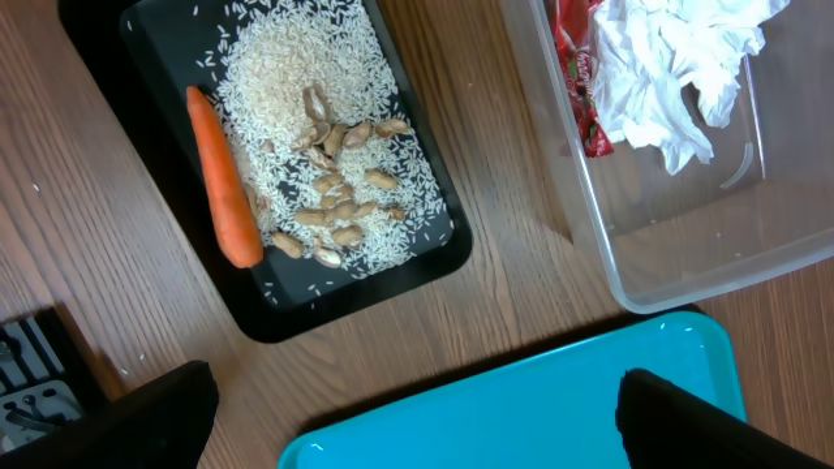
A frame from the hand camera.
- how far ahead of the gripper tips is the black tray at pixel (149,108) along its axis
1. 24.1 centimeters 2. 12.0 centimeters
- 1
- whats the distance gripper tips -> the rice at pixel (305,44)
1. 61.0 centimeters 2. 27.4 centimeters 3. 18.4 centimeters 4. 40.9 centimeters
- 2
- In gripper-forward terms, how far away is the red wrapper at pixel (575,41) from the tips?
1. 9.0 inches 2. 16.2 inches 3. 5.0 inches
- 1
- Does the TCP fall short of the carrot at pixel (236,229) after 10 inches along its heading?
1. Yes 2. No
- 2
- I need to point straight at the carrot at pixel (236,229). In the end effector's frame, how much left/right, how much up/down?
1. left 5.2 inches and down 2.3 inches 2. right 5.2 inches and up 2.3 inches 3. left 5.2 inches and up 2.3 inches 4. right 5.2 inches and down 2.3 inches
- 1
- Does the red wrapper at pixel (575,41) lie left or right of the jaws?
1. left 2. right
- 2
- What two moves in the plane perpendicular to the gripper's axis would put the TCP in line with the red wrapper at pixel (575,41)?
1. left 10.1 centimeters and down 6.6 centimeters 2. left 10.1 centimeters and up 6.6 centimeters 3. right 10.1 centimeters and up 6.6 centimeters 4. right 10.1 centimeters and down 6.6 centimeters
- 3
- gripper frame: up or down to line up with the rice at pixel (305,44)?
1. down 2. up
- 2
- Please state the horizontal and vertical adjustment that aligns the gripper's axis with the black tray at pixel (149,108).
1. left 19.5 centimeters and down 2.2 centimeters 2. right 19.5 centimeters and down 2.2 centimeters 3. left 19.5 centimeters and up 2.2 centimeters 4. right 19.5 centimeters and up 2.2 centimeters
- 3
